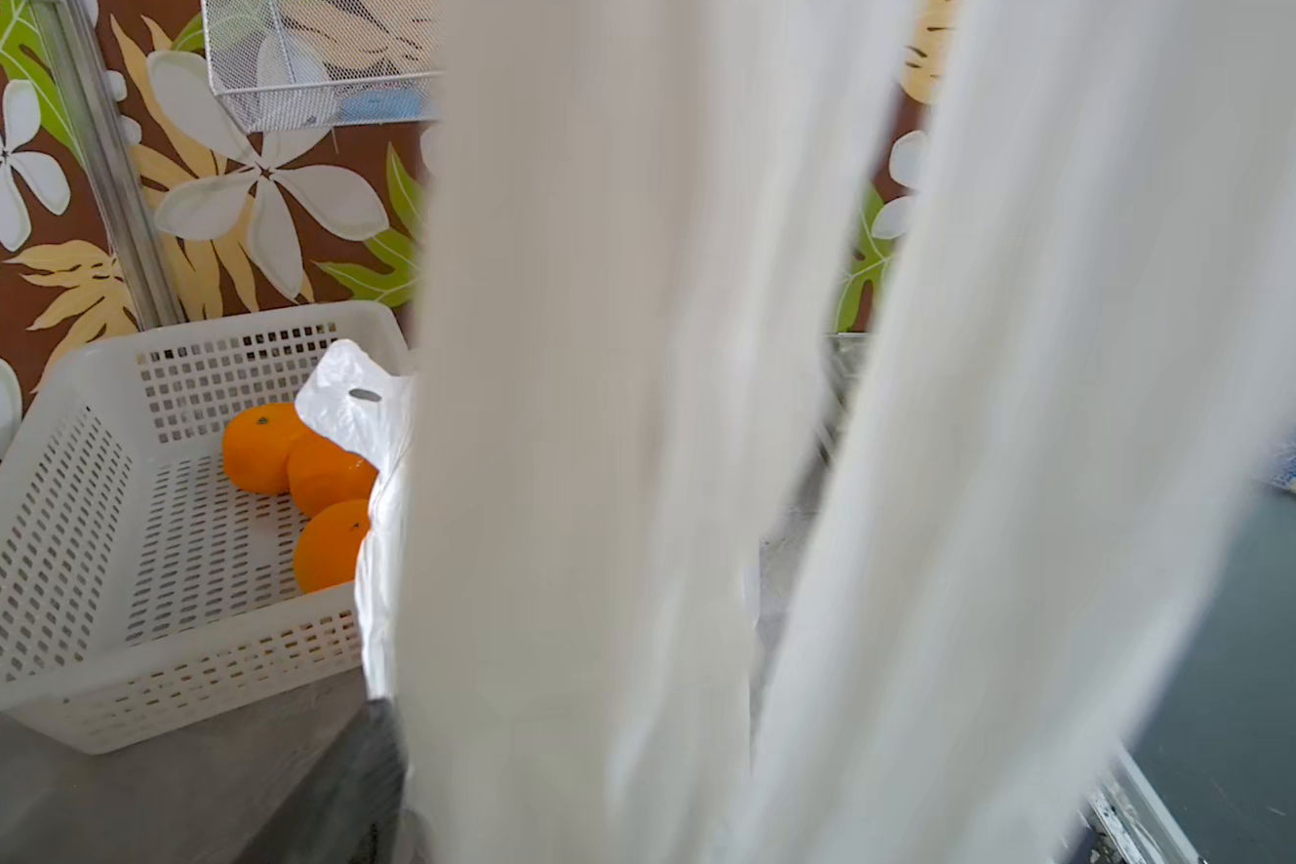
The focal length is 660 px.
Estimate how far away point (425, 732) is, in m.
0.066
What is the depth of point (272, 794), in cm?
36.5
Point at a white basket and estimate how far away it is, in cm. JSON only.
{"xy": [71, 598], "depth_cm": 42.3}
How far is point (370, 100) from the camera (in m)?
0.590
